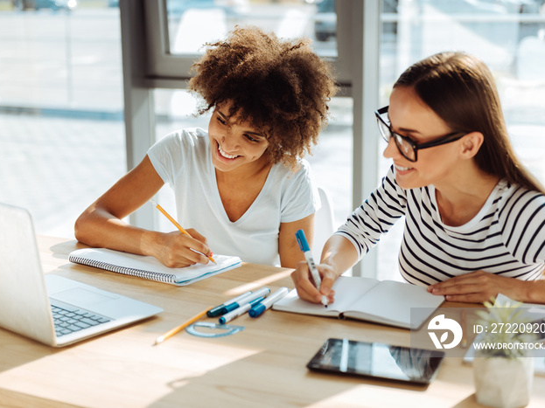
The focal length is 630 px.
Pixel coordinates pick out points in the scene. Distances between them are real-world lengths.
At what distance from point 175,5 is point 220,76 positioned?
113 centimetres

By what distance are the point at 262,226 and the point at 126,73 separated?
1.20 metres

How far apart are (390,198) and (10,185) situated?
2592 millimetres

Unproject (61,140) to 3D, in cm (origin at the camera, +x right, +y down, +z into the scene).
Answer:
(-110, -33, 328)

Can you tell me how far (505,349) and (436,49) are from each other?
175 centimetres

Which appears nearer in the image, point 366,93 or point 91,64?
point 366,93

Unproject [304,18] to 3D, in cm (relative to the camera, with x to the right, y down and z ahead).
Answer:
(13, -73, 250)

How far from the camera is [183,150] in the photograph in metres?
1.96

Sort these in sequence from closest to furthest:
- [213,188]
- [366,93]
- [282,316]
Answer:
[282,316] < [213,188] < [366,93]

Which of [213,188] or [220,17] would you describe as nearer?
[213,188]

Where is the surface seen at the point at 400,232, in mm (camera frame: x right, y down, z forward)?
(533, 120, 2635)

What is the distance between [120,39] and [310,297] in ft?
6.30

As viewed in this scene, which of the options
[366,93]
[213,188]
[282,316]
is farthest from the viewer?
[366,93]

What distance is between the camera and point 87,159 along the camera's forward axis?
3.24 meters

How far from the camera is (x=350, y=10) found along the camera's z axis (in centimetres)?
236

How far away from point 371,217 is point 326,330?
0.56m

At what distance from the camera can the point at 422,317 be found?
1.21 meters

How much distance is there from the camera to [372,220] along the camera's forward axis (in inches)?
65.4

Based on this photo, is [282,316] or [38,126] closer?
[282,316]

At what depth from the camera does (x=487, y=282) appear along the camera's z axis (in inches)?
50.6

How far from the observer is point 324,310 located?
48.7 inches

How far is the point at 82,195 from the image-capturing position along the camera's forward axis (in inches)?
132

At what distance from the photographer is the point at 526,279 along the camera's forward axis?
4.77ft
